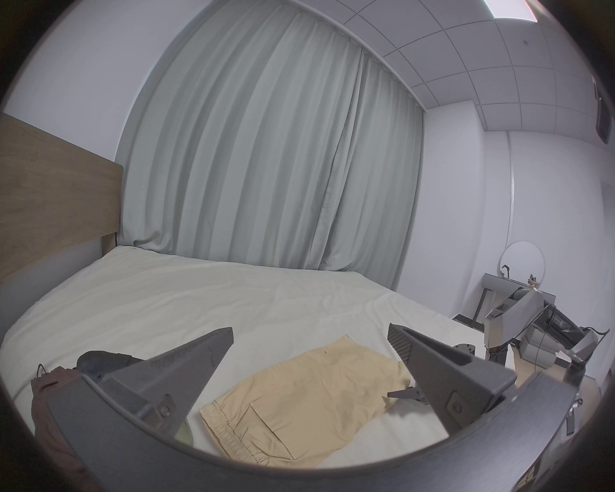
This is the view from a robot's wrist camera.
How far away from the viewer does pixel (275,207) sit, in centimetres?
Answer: Depth: 115.9 cm.
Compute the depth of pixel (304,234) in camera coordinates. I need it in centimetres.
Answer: Around 134.8 cm.
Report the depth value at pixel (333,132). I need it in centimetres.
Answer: Depth: 121.7 cm.
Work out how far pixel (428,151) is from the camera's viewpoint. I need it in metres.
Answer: Looks like 1.749 m.
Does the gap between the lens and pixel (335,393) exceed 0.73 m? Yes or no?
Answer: no
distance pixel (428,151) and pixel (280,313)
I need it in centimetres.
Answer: Straight line: 259.0 cm.
